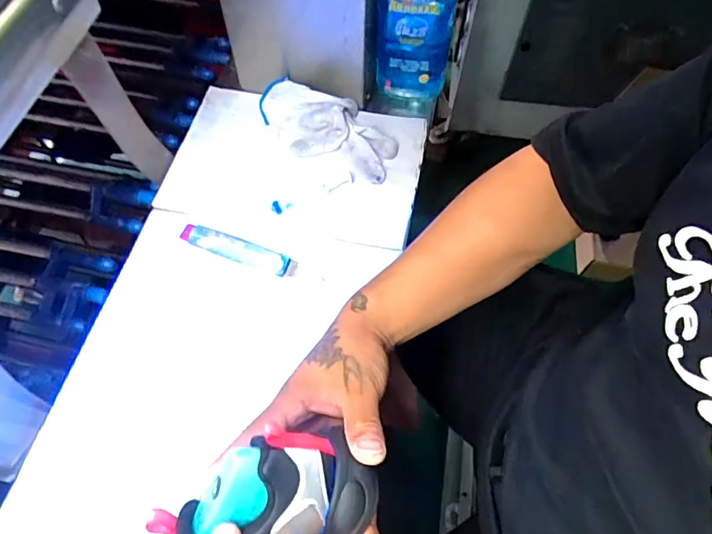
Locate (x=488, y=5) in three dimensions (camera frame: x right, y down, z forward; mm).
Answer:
(315, -621, 1158)

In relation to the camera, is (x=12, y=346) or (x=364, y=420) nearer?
(x=364, y=420)

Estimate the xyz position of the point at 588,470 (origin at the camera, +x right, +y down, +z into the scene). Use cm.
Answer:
(14.9, 13.0, 31.2)

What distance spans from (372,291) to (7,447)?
353 millimetres

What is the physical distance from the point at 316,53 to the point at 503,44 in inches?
35.33

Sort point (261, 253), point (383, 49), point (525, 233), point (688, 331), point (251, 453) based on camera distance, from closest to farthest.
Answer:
point (688, 331), point (251, 453), point (525, 233), point (261, 253), point (383, 49)

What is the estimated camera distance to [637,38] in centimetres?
112.5

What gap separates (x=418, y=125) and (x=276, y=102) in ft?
0.594

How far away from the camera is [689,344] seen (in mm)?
239

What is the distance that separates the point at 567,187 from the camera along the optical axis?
42.0 cm

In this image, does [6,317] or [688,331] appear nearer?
[688,331]

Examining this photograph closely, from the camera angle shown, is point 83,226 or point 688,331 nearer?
point 688,331

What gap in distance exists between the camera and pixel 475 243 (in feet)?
1.299

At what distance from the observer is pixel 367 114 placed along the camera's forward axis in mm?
629

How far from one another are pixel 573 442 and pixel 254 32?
0.551 metres

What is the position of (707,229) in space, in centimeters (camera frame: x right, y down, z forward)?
(17.8, -1.9, 24.6)

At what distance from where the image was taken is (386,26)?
0.562 m

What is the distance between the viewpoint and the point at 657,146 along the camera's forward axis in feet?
1.010

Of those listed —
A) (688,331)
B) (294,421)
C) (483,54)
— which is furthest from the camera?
(483,54)

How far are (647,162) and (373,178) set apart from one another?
0.319m

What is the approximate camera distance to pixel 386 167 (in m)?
0.590

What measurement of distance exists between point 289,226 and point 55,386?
30.0 cm

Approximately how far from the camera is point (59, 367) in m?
0.518
